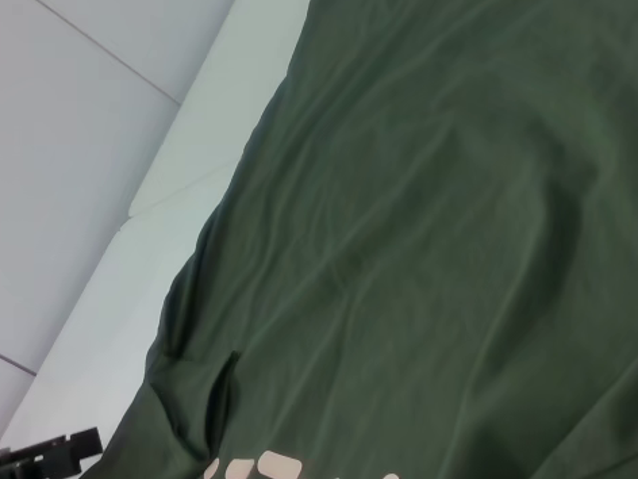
Question: How far away from the viewer does the spot at pixel (53, 149) sit? Answer in a sentence.
Answer: The z-distance from the camera to the spot at pixel (53, 149) is 0.965 m.

Question: Find the depth of the shirt located at (469, 222). Answer in a sentence.
Answer: The camera sees the shirt located at (469, 222) at a depth of 0.391 m.

Question: For this image, determine the depth of the spot at pixel (203, 337). Answer in a sentence.
Answer: The picture puts the spot at pixel (203, 337) at a depth of 0.568 m.

Question: What's the camera depth reading for the spot at pixel (142, 43)? Answer in a sentence.
Answer: In this image, the depth of the spot at pixel (142, 43) is roughly 1.047 m.

Question: Find the real distance, not the image one, between the shirt located at (469, 222) and the spot at pixel (461, 242). Answer in a sentence.
Answer: Measured point to point, the shirt located at (469, 222) and the spot at pixel (461, 242) are 0.011 m apart.

Question: What depth would a depth sensor at the camera report for the spot at pixel (461, 242)? Answer in a sentence.
Answer: The range from the camera to the spot at pixel (461, 242) is 0.388 m.

Question: How far does the camera sit from the spot at pixel (110, 85)? Answer in a sentence.
Answer: Seen from the camera, the spot at pixel (110, 85) lies at a depth of 1.015 m.

Question: How far from the camera would you say the spot at pixel (515, 455) is? Answer in a sentence.
Answer: The distance from the camera to the spot at pixel (515, 455) is 0.282 m.

